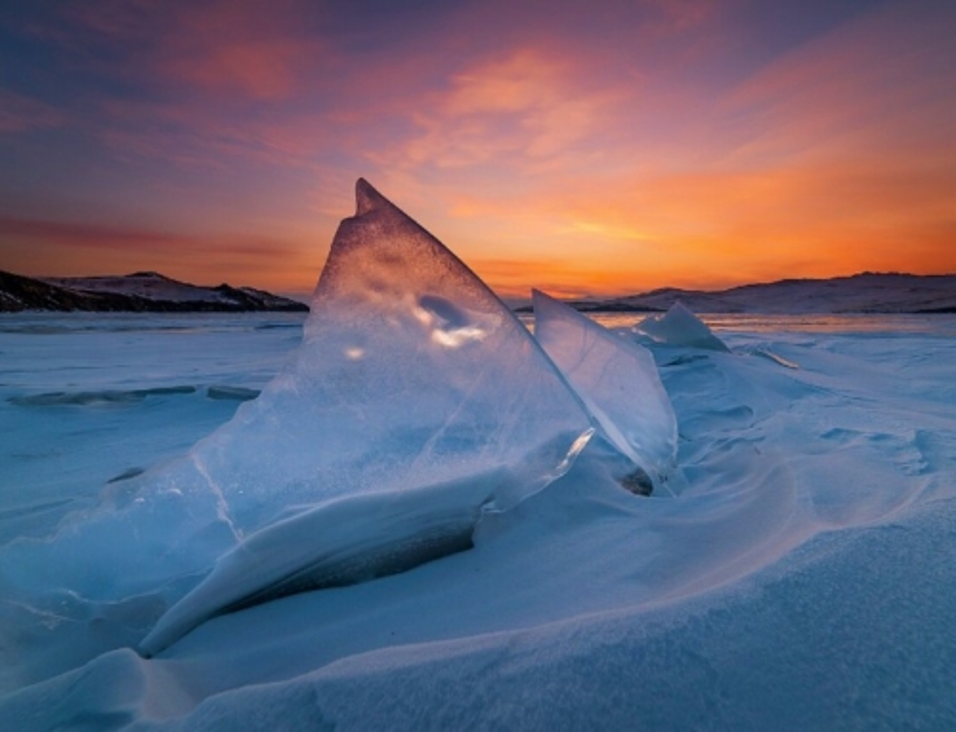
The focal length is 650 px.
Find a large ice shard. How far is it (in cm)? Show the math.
Position in the image: (383, 425)
Edge pixels: (157, 650), (498, 299)
Apparent size = sqrt((498 - 157)^2 + (650 - 299)^2) = 489 px
Physical size: about 110.0 cm
Distance from the camera = focal length * physical size / apparent size = 650 * 110.0 / 489 = 146.2 cm
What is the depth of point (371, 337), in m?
1.478
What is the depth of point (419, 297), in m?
1.488
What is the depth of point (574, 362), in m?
1.910
